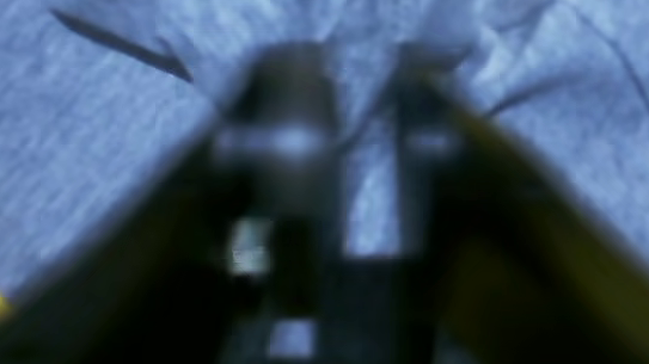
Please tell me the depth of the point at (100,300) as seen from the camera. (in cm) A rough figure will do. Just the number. 7
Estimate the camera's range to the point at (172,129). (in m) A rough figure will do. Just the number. 0.16
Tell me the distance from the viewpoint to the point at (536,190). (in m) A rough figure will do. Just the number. 0.08
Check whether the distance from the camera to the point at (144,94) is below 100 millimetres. nope
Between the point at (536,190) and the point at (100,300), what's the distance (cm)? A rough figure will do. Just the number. 5
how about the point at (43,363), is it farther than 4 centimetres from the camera yep
